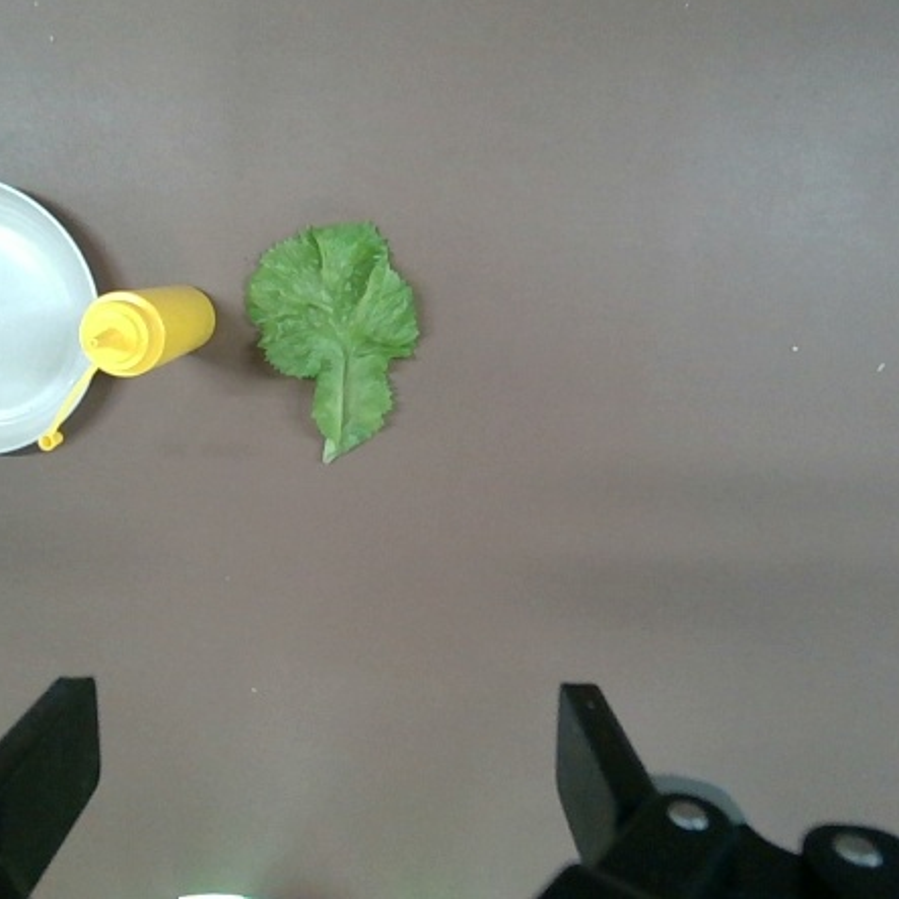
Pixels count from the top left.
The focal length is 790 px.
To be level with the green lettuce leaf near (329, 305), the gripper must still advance 40 centimetres.
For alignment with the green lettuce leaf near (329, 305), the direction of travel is left.
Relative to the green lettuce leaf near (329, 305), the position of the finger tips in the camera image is lower.
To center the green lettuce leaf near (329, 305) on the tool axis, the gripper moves 3 centimetres left and 9 centimetres up.
